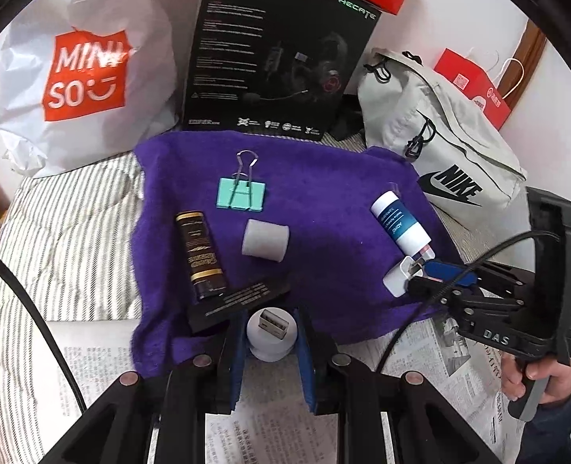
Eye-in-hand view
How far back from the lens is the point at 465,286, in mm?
Approximately 183 millimetres
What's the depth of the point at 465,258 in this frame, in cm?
Approximately 32.1 centimetres
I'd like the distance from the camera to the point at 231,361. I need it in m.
Approximately 0.074 metres
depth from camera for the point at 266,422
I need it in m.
Approximately 0.126 metres
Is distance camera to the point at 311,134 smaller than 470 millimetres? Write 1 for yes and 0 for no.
1
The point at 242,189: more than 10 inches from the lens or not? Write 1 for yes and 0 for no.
0
